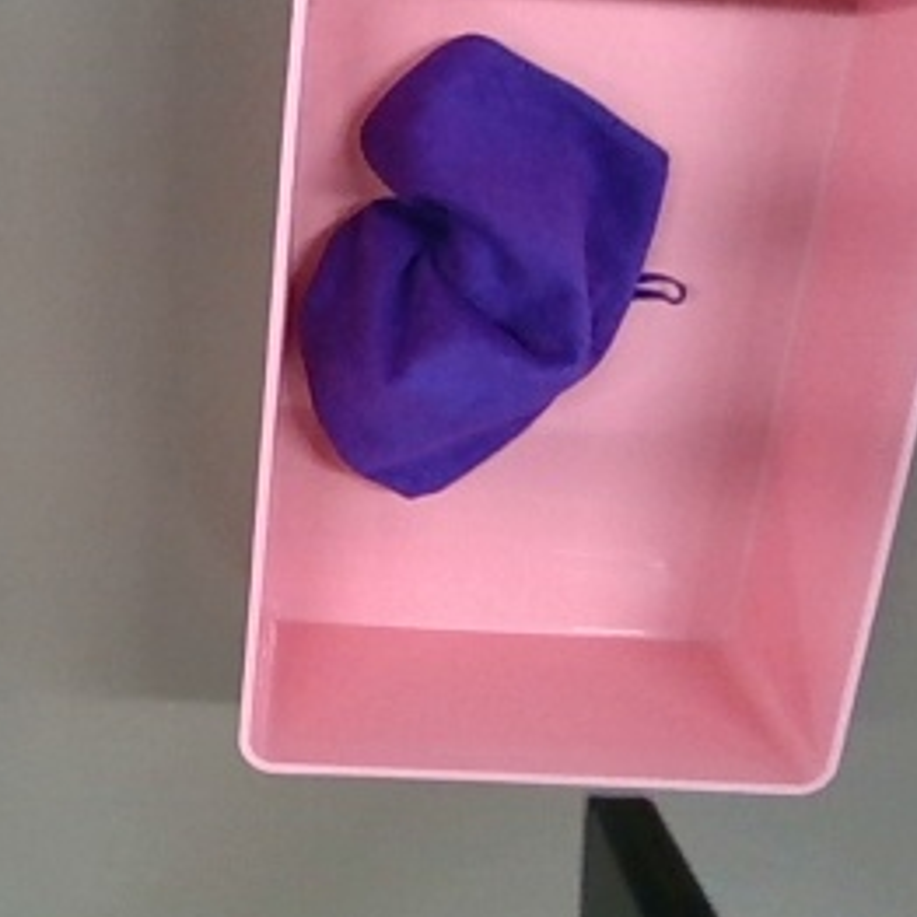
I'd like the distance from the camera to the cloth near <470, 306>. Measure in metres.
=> Roughly 0.534 metres from the viewpoint.
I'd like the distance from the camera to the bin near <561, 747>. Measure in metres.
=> Roughly 0.553 metres from the viewpoint.
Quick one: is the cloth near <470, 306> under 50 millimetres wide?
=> No
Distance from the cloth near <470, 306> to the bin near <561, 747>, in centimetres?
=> approx 18.6 centimetres
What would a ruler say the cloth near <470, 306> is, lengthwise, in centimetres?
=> It's 17.7 centimetres long.
